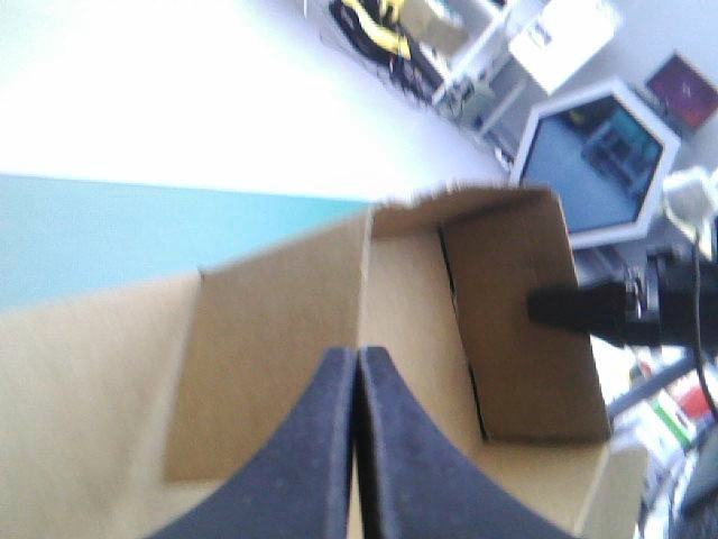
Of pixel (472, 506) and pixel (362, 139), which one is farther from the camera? pixel (362, 139)
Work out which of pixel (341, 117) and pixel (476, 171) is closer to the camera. pixel (341, 117)
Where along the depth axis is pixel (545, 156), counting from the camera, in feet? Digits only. 11.2
